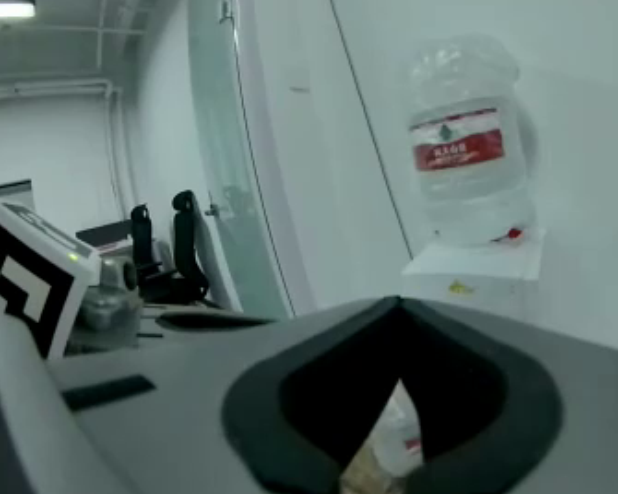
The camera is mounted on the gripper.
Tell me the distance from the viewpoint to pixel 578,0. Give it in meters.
About 0.251 m.

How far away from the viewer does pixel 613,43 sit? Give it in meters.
About 0.240 m.

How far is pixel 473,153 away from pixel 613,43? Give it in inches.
About 17.4 in.

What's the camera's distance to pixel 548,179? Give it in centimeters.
About 48.1 cm.

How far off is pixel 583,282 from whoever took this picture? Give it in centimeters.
About 50.1 cm.

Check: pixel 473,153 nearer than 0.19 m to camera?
Nope.

